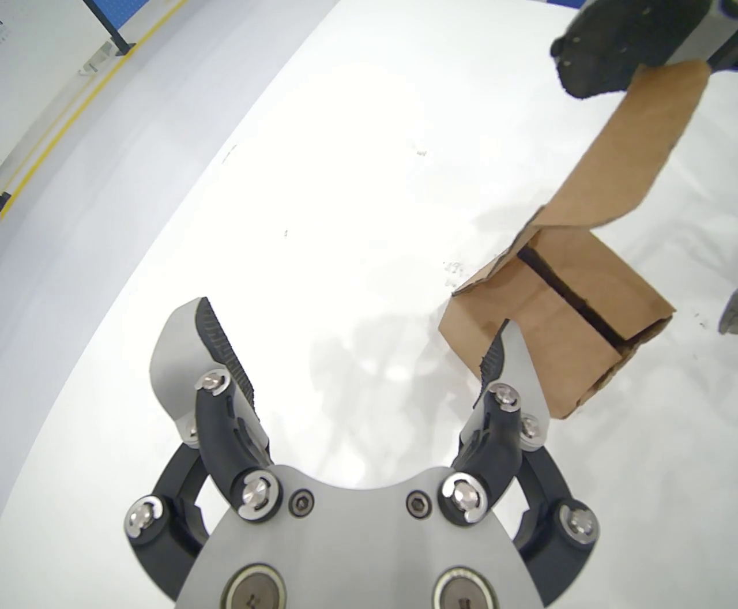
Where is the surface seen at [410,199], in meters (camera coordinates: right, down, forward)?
(0.049, -0.107, 0.263)

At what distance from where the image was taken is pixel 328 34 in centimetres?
35.8

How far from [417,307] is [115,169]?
1.958 metres

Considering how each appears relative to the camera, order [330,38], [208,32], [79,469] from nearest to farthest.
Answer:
[79,469]
[330,38]
[208,32]

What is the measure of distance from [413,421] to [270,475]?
167 millimetres

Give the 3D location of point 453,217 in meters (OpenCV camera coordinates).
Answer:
(0.086, -0.084, 0.249)

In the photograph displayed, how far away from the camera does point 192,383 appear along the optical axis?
7.4 centimetres

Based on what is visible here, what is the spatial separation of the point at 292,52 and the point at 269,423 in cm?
197.0

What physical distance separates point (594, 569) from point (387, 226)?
0.297m

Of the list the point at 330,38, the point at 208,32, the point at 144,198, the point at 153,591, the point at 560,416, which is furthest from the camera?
the point at 208,32

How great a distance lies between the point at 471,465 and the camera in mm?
64

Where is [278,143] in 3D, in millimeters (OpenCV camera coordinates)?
(-93, -194, 315)

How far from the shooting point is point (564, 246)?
0.136 m

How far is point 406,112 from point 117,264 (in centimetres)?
145.4

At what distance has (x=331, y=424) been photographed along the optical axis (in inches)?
8.53

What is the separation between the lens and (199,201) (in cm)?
30.8

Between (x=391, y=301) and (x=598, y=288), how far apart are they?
5.58 inches

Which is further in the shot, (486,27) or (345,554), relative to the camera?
(486,27)

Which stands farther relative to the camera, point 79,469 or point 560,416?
point 79,469

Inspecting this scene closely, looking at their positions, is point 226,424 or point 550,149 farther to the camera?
point 550,149

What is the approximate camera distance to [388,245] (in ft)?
0.829

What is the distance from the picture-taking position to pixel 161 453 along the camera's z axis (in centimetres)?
23.2

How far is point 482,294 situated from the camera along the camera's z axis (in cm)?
14.2
